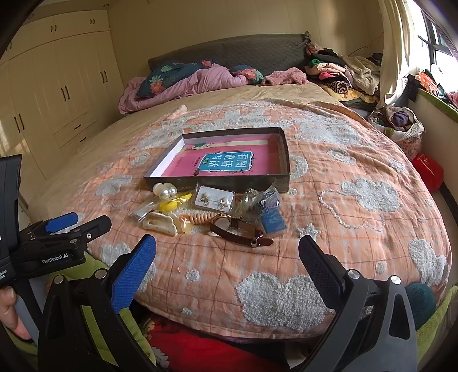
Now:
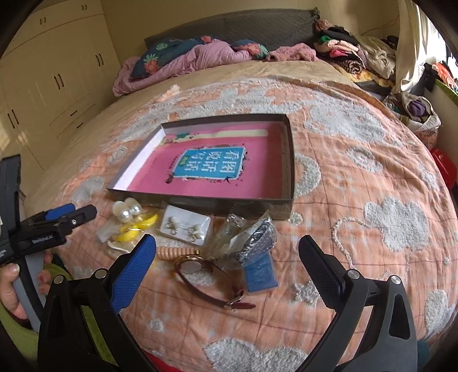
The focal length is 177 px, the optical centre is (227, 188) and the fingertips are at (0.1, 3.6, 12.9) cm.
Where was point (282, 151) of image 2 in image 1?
[279, 153]
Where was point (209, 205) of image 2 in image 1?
[231, 184]
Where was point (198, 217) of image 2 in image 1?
[224, 193]
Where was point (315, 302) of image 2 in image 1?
[314, 238]
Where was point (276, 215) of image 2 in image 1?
[279, 187]
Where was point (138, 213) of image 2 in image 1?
[174, 193]
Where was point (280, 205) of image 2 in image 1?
[281, 178]
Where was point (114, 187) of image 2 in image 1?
[150, 176]
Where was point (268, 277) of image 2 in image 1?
[279, 220]
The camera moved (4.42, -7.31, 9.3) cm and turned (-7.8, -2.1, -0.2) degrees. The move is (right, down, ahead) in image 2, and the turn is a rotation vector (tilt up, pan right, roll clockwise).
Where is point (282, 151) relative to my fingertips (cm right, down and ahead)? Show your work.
In image 1: (279, 153)
Lens distortion: small
Without the rotation = (279, 153) rotated by (7.8, 2.1, 0.2) degrees = (288, 127)
Parallax in y = 127 - 151 = -24 px
Pixels from centre = 127 - 188 = -61 px
Depth = (focal length · move down - pixels from centre · move ahead) / parallax = (177 · (-7.31) - (-61) · 9.3) / (-24) = (-1293.87 - (-567.3)) / (-24) = -726.57 / (-24) = 30.3 cm
Right of the camera ≈ 9.9 cm
Down from the camera ≈ -6.6 cm
Offset = (right, down, depth) - fingertips = (9.9, -6.6, 30.3) - (0.1, 3.6, 12.9) = (9.8, -10.2, 17.4) cm
Between the fingers? no
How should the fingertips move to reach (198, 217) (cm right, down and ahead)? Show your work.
In image 1: (224, 193)
Lens distortion: small
Without the rotation = (224, 193) rotated by (7.8, 2.1, 0.2) degrees = (231, 169)
Parallax in y = 169 - 217 = -48 px
Pixels from centre = 169 - 188 = -19 px
Depth = (focal length · move down - pixels from centre · move ahead) / parallax = (177 · (-7.31) - (-19) · 9.3) / (-48) = (-1293.87 - (-176.7)) / (-48) = -1117.17 / (-48) = 23.3 cm
Right of the camera ≈ -3.9 cm
Down from the camera ≈ 4.0 cm
Offset = (right, down, depth) - fingertips = (-3.9, 4.0, 23.3) - (0.1, 3.6, 12.9) = (-4.0, 0.4, 10.4) cm
Between the fingers? no
